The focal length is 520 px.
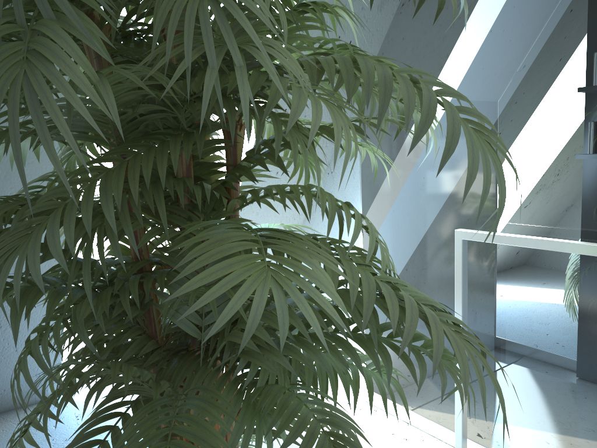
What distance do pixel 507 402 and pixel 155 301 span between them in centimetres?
140

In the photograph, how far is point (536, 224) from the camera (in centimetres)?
160

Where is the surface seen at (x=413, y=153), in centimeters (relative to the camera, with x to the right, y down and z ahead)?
(44, -27, 197)

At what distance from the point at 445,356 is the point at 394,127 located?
143cm

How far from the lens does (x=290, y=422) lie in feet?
2.09

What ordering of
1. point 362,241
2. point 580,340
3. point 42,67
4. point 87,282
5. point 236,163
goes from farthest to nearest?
point 362,241 → point 580,340 → point 236,163 → point 87,282 → point 42,67

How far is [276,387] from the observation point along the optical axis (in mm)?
714

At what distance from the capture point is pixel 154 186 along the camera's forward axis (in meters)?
0.72

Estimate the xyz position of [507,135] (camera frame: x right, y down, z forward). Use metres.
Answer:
(0.67, -0.28, 1.65)

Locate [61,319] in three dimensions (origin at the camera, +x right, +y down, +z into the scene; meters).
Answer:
(-0.32, 0.13, 0.70)

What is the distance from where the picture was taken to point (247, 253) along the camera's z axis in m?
0.70

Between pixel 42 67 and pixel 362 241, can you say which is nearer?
pixel 42 67

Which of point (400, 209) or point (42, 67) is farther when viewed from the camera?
point (400, 209)

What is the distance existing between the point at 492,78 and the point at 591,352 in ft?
2.92

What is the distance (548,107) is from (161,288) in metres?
1.30

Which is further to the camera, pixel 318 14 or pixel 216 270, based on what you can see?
pixel 318 14

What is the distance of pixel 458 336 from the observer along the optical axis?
2.00 feet

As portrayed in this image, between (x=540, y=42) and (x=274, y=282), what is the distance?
1.42 m

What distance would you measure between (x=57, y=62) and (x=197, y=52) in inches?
4.6

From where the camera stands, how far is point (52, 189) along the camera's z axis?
2.16 feet

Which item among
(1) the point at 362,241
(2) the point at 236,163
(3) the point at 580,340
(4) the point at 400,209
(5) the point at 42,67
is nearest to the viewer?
(5) the point at 42,67

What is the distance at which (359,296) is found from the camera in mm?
681

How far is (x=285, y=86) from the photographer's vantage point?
54 cm
